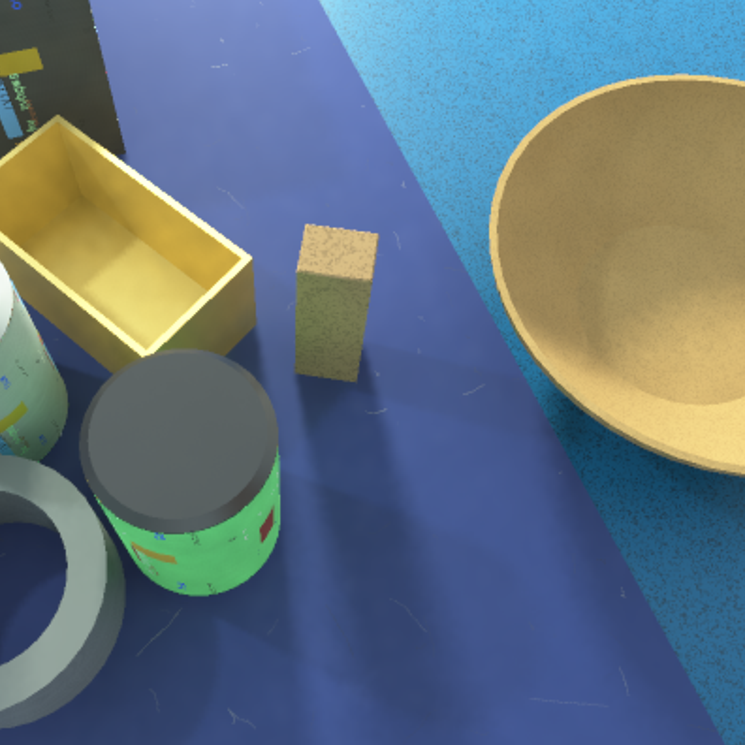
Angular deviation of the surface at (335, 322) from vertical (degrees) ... 0°
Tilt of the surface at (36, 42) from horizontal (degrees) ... 90°
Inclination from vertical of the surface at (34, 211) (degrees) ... 0°
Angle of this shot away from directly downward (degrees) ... 27°
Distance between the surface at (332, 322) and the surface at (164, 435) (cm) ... 11.3cm
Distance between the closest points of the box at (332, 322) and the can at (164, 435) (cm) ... 5.2cm
